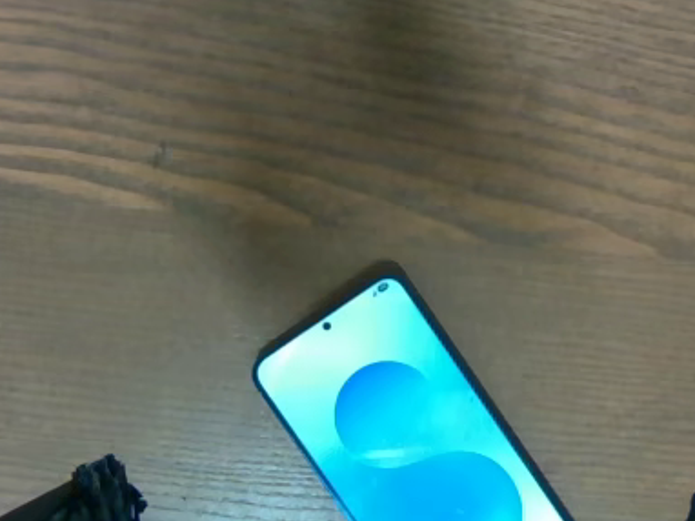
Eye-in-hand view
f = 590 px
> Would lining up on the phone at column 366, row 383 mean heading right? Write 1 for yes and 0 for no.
0
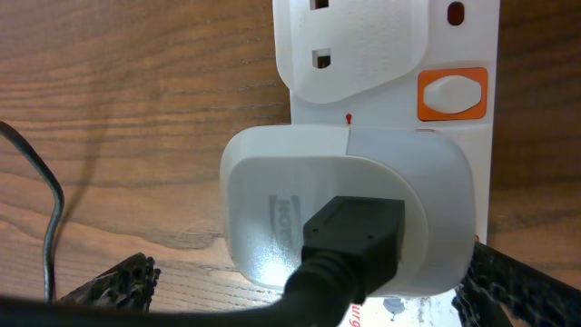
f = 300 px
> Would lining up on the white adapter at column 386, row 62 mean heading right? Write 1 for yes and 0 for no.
1
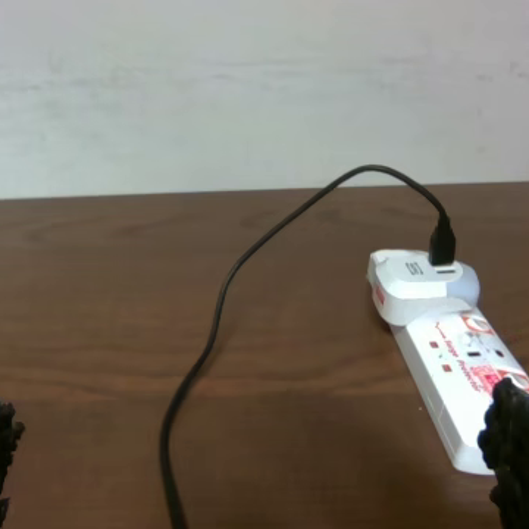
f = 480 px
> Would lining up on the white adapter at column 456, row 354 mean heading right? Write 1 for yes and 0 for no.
1
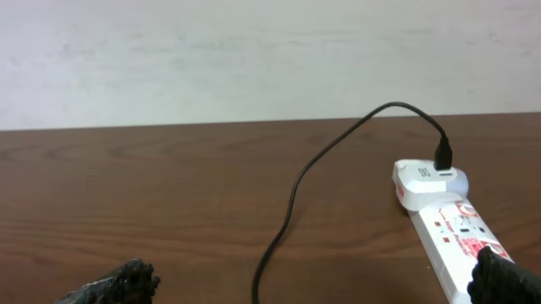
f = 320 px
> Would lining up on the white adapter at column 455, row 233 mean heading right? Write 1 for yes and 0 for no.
1
